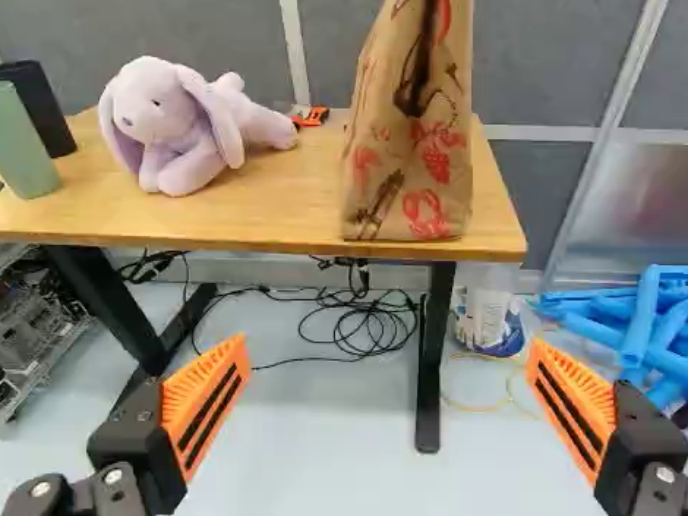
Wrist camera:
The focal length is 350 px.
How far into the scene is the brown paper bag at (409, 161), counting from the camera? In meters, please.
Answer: 0.440 meters
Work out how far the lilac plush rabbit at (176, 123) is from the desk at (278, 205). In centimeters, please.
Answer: 19.6 centimeters
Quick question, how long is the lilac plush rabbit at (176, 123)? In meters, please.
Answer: 0.254 meters
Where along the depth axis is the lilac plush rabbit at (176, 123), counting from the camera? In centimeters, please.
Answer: 53.7 centimeters
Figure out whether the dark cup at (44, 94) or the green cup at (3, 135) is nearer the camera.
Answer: The green cup
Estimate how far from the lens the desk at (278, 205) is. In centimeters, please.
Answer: 57.2 centimeters
